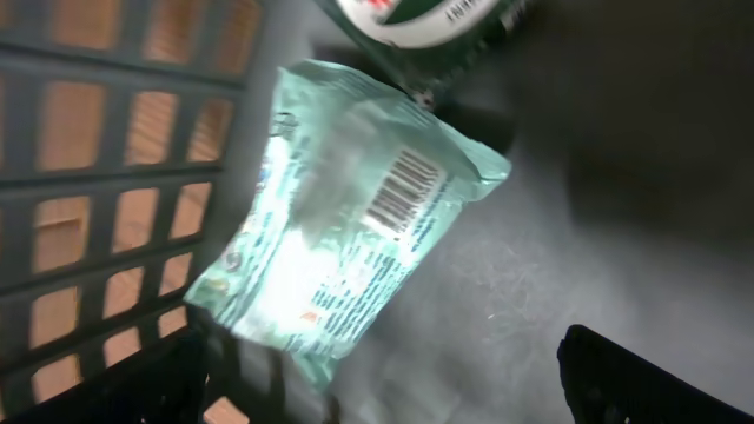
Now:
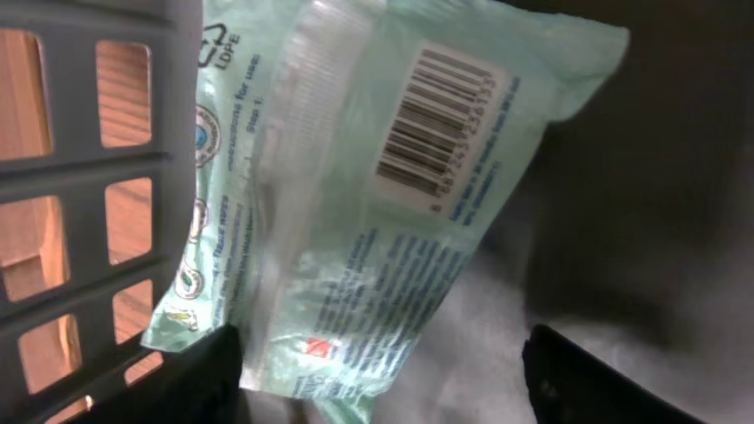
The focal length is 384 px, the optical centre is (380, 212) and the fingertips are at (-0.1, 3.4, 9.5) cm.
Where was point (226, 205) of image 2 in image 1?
[270, 217]
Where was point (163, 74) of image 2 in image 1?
[236, 120]
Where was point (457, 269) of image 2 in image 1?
[404, 277]
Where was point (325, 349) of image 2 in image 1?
[314, 317]
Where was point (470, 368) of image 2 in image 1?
[407, 351]
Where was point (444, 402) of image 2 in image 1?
[387, 374]
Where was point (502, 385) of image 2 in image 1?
[427, 366]
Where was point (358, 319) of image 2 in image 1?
[339, 300]
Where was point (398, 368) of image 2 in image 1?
[359, 336]
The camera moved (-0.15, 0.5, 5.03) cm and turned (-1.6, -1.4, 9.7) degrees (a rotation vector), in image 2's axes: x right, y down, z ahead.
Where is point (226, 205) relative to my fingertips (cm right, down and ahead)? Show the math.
In image 1: (270, 217)
Lens distortion: small
Without the rotation = (270, 217) rotated by (1.6, 1.4, -9.7) degrees = (282, 224)
Shift in x = 282 - 226 = 56 px
Pixels from centre = 282 - 380 = -98 px
Depth = (focal length * move right - pixels from centre * move ahead) / shift = (384 * (-0.15) - (-98) * 5.03) / 56 = (-57.6 - (-492.94)) / 56 = 435.34 / 56 = 7.8 cm
Right of the camera = (x - centre x) * depth / focal length = (226 - 380) * 7.8 / 384 = -3.1 cm
Down from the camera = (y - centre y) * depth / focal length = (205 - 212) * 7.8 / 384 = -0.1 cm
From the fingertips = (right, down, depth) - fingertips = (-3.1, -0.1, 7.8) - (-0.1, 3.4, 9.5) = (-3.0, -3.5, -1.7) cm
Is that point where the fingertips would close? no
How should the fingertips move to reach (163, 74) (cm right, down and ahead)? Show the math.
In image 1: (236, 120)
Lens distortion: small
Without the rotation = (236, 120) rotated by (1.6, 1.4, -9.7) degrees = (231, 134)
Shift in x = 231 - 163 = 68 px
Pixels from centre = 231 - 380 = -149 px
Depth = (focal length * move right - pixels from centre * move ahead) / shift = (384 * (-0.15) - (-149) * 5.03) / 68 = (-57.6 - (-749.47)) / 68 = 691.87 / 68 = 10.2 cm
Right of the camera = (x - centre x) * depth / focal length = (163 - 380) * 10.2 / 384 = -5.8 cm
Down from the camera = (y - centre y) * depth / focal length = (74 - 212) * 10.2 / 384 = -3.7 cm
From the fingertips = (right, down, depth) - fingertips = (-5.8, -3.7, 10.2) - (-0.1, 3.4, 9.5) = (-5.7, -7.1, 0.7) cm
Is that point where the fingertips would close? no
